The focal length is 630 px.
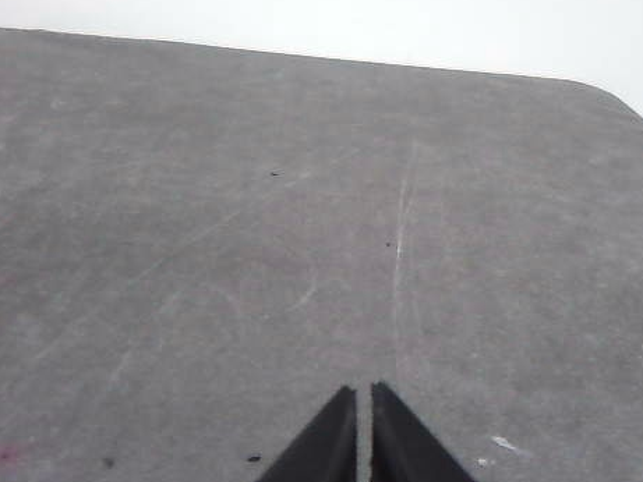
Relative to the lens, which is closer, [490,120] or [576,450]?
[576,450]

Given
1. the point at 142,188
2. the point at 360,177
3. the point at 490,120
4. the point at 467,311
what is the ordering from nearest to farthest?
1. the point at 467,311
2. the point at 142,188
3. the point at 360,177
4. the point at 490,120

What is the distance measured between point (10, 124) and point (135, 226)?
171 millimetres

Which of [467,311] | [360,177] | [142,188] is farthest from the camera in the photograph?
[360,177]

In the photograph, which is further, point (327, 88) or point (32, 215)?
point (327, 88)

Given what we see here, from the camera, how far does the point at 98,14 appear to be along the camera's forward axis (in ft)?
2.21

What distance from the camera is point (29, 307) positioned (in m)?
0.31

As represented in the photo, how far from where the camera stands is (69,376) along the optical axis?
10.77 inches

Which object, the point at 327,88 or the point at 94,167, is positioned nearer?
the point at 94,167

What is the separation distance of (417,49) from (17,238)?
1.569ft

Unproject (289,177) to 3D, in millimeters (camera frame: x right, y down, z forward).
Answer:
(-23, -45, 450)

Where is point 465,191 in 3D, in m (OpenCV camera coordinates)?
(0.105, -0.036, 0.458)

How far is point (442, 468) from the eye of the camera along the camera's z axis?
0.09 metres

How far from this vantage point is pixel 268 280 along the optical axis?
0.34 meters

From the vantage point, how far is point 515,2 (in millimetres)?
662

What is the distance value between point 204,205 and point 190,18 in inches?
13.71

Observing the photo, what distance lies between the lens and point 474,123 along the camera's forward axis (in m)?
0.58

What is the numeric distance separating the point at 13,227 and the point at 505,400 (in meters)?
0.28

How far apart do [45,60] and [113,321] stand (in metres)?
0.39

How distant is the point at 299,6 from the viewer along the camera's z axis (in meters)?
0.67

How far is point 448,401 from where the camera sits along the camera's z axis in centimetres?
27.8

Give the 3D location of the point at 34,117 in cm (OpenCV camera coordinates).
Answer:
(-21.4, -9.2, 49.2)

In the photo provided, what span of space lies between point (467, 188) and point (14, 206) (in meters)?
0.30
